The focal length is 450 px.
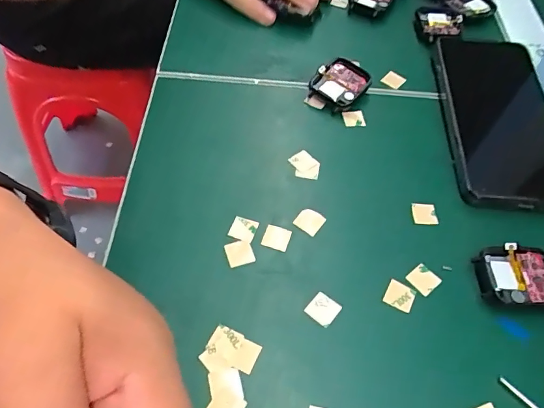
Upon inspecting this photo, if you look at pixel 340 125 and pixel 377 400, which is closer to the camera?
pixel 377 400

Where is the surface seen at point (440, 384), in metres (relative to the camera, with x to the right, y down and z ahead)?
(0.086, 0.092, 0.230)

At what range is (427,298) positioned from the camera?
10.13 inches

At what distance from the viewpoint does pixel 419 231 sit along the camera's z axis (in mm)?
282

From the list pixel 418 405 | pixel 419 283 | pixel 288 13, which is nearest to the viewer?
pixel 418 405

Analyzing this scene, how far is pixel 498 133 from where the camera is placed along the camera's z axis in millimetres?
418

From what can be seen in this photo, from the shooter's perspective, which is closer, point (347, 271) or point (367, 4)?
point (347, 271)

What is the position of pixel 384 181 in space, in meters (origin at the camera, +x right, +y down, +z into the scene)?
(0.075, -0.015, 0.299)

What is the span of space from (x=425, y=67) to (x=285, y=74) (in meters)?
0.120

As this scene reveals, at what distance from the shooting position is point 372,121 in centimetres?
33.6

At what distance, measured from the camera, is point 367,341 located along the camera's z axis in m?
0.241

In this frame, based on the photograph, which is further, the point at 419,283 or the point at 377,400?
the point at 419,283

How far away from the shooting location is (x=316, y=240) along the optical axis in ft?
0.901

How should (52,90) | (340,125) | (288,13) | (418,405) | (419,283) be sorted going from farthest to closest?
1. (52,90)
2. (288,13)
3. (340,125)
4. (419,283)
5. (418,405)

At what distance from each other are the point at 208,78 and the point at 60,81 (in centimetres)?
56.3

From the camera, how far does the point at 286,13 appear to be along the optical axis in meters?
0.391

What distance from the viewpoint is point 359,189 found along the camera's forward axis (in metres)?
0.293

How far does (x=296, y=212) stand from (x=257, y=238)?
0.030 m

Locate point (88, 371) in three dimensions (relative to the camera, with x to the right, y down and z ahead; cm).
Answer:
(-6.1, 5.6, 15.0)

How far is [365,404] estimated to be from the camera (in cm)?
22.4

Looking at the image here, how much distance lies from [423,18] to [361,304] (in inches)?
10.91

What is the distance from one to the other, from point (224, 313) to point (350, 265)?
3.09 inches
